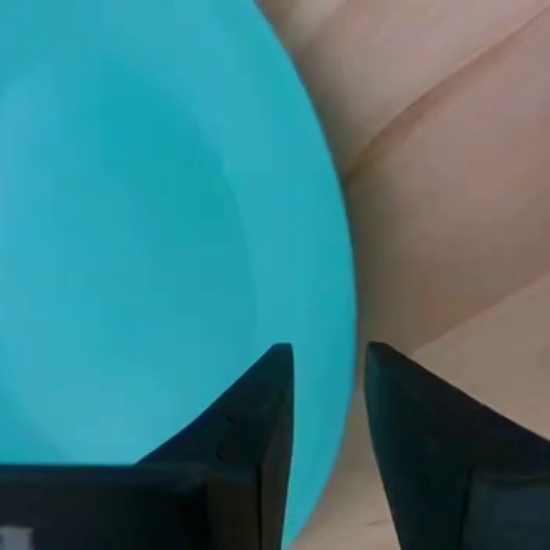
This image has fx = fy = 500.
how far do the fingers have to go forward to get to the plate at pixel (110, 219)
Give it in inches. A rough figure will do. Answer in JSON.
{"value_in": 3}
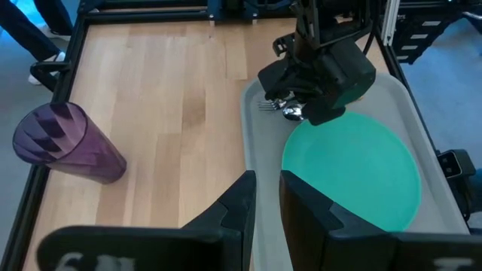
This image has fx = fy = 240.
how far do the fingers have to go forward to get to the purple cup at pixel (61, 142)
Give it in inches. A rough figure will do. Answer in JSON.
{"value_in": 10}
